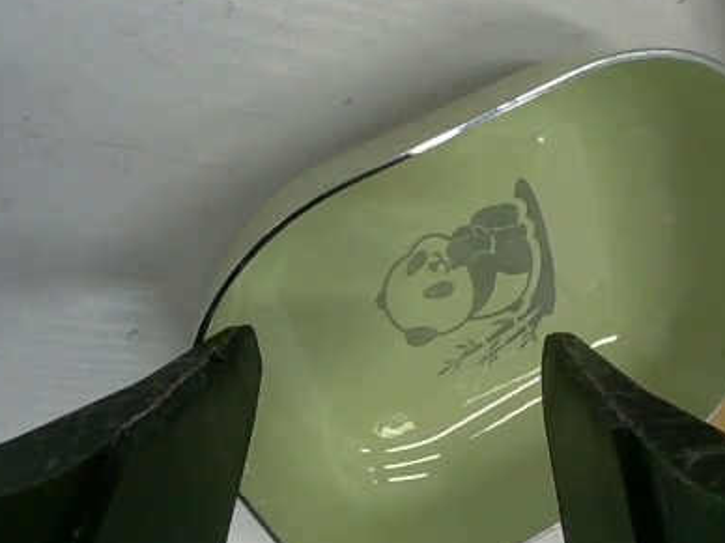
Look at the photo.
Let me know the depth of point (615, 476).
0.090 m
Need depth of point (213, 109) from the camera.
0.151 m
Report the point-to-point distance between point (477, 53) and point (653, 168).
0.059 m
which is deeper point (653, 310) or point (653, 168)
point (653, 310)
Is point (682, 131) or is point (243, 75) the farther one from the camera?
point (682, 131)
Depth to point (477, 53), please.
0.163 m
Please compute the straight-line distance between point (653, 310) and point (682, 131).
0.065 m
